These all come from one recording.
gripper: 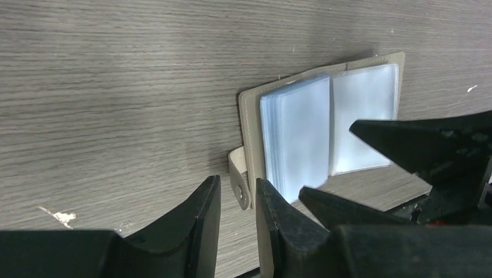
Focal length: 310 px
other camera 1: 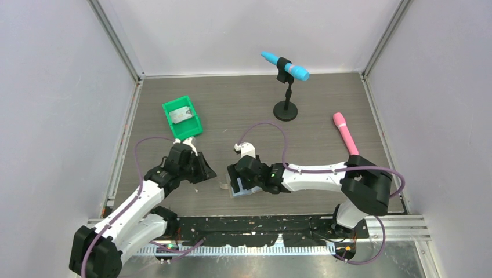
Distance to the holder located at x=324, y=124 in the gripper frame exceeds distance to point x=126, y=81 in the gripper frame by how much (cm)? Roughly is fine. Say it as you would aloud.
Nine centimetres
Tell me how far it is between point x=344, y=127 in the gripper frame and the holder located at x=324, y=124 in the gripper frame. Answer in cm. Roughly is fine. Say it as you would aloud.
Three centimetres
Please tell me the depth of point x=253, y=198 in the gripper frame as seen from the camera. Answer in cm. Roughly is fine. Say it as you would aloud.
Twenty-four centimetres
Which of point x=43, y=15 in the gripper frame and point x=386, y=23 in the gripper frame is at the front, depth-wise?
Point x=43, y=15 in the gripper frame
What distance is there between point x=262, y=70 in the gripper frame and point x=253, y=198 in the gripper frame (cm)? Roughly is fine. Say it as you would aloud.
Ten centimetres
